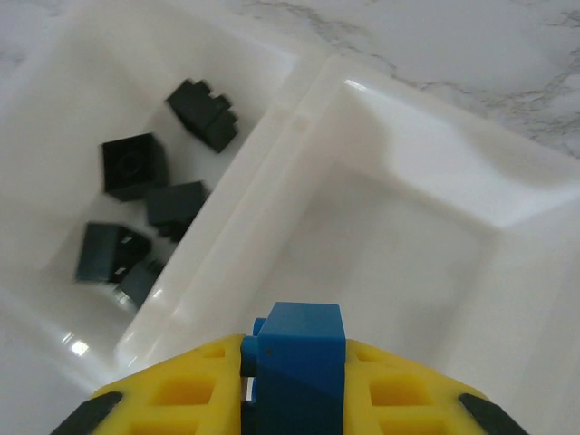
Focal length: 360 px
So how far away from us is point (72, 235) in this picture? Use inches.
Around 8.5 in.
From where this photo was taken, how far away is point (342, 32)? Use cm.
Maybe 24.3 cm.
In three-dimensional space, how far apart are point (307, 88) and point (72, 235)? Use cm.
17.0 cm
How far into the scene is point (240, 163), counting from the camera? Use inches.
I'd say 5.4 in.
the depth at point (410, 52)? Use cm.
Point (410, 52) sits about 23.6 cm away.
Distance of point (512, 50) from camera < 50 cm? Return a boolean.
true
